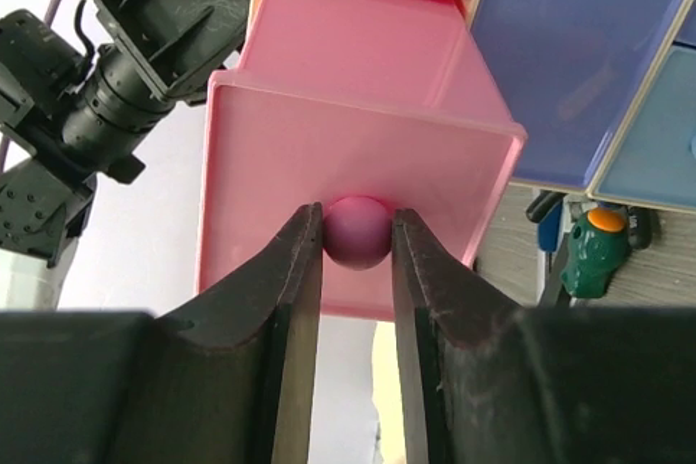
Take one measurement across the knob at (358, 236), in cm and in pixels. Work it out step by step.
Real size ≈ 1.8 cm
Endpoints: (358, 196), (358, 270)
Size in the image = 270 - 196 = 74 px
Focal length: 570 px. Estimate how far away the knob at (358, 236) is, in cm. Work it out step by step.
Depth = focal length * real size / size in the image = 570 * 1.8 / 74 = 13.9 cm
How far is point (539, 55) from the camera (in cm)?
22.2
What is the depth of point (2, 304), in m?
0.420
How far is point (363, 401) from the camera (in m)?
0.880
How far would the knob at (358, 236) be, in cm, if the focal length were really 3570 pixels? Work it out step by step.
Depth = focal length * real size / size in the image = 3570 * 1.8 / 74 = 86.8 cm
